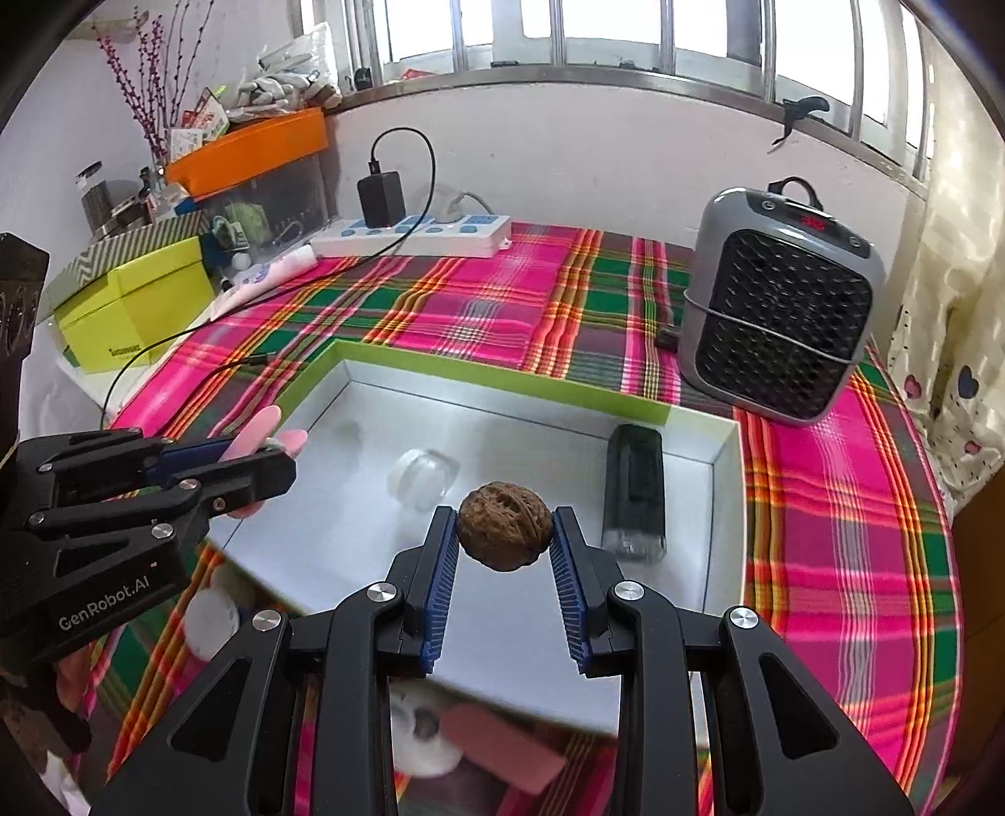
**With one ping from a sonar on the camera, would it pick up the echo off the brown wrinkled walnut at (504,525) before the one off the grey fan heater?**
Yes

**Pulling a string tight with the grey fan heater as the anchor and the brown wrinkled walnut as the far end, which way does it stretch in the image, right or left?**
Left

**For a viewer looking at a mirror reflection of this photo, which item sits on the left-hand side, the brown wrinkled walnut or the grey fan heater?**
The grey fan heater

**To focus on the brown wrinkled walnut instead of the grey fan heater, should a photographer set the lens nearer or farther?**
Nearer

